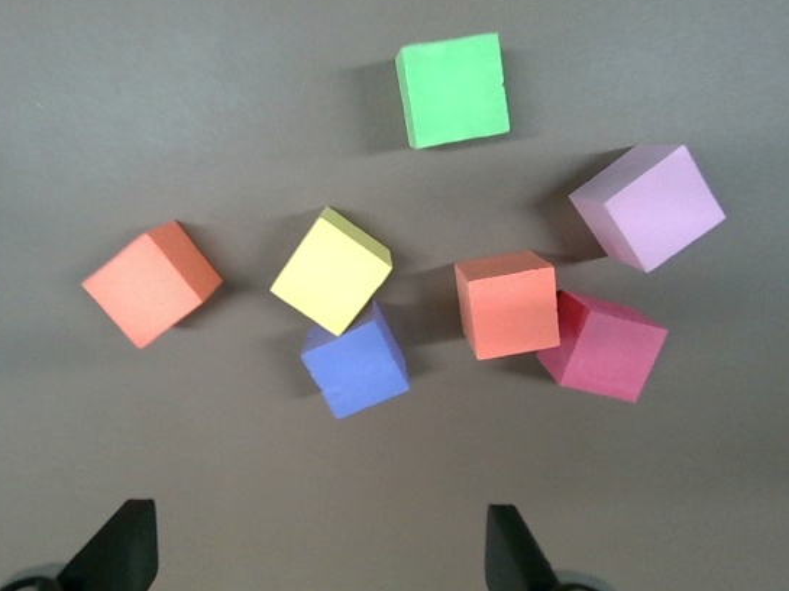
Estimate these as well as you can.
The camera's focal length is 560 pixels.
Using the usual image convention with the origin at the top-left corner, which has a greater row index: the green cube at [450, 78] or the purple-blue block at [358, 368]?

The purple-blue block

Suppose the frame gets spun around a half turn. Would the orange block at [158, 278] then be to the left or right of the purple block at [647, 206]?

Right

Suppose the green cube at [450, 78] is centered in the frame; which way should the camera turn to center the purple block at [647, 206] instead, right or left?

Right

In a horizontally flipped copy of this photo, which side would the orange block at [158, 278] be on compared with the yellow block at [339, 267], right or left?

Right

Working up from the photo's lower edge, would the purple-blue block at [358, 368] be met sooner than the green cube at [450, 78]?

Yes

